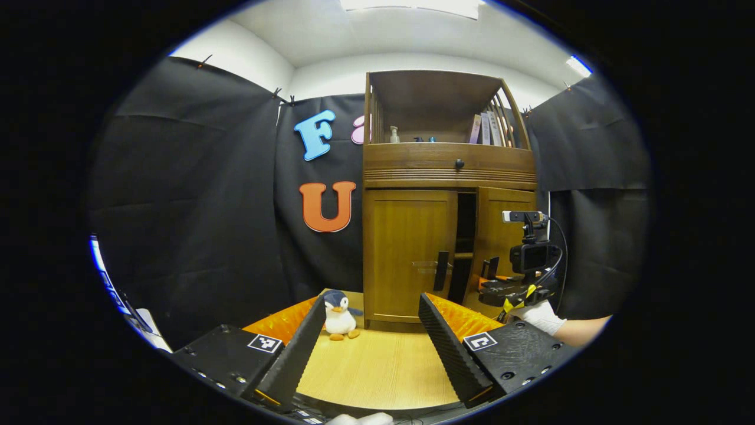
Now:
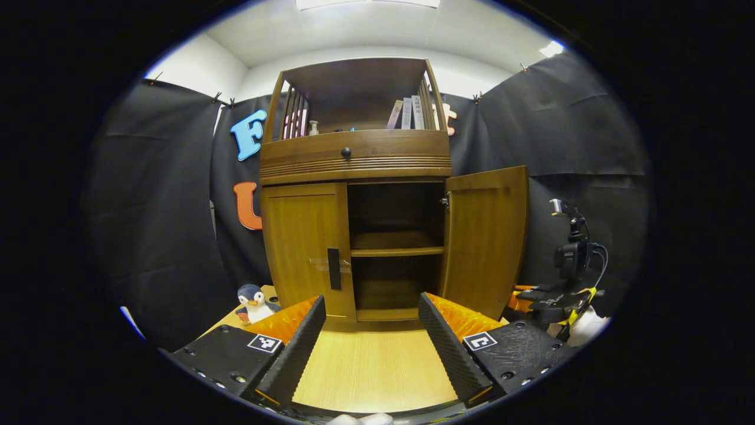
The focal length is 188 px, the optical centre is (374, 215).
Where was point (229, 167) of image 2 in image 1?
[294, 166]
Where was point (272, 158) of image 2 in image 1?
[378, 161]
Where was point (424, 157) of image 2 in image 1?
[518, 173]
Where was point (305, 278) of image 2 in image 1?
[403, 281]
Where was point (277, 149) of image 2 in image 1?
[384, 152]
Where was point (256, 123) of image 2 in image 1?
[323, 123]
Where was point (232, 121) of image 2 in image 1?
[295, 119]
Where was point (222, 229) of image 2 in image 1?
[283, 230]
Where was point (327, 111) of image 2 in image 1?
[403, 118]
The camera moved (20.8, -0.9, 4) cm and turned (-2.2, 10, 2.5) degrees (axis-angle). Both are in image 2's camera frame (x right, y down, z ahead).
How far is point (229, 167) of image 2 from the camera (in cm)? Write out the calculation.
In image 1: (294, 166)
Lens distortion: too large to triangulate
Depth by eye ~ 80.3 cm
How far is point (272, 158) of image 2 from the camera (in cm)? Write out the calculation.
In image 1: (378, 161)
Lens distortion: too large to triangulate
Depth by eye ~ 46.3 cm
